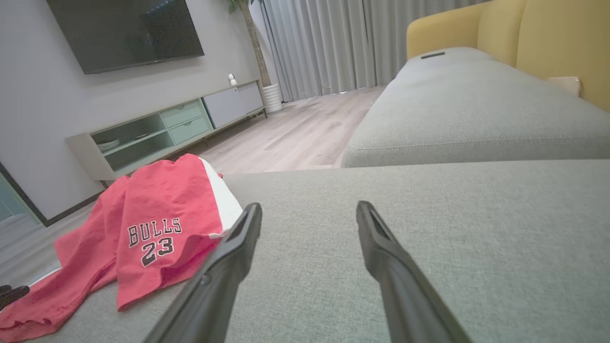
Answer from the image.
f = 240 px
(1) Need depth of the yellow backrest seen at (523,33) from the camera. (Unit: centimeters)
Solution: The yellow backrest seen at (523,33) sits about 100.1 cm away.
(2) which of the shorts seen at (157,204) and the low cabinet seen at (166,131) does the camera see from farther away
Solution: The low cabinet sits farther back.
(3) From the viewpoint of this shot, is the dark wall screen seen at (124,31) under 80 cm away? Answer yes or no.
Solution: No
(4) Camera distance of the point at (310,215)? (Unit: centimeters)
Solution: The depth is 28.3 cm.
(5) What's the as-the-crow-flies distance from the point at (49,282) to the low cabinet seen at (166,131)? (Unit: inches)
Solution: It's about 79.3 in.
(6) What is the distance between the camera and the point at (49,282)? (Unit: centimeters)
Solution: About 27.9 cm.
